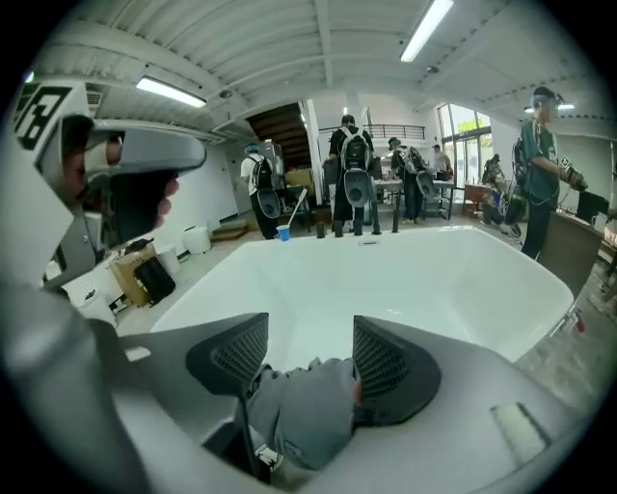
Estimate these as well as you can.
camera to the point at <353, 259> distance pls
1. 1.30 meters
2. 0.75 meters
2. 0.75 meters
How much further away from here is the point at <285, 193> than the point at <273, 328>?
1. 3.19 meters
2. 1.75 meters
2. 1.75 meters
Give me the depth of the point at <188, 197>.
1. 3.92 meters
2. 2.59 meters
2. 2.59 meters
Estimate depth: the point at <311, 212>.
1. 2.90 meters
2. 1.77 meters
1. 2.90 meters
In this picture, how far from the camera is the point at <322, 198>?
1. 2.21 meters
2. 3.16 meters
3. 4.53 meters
2. 3.16 meters
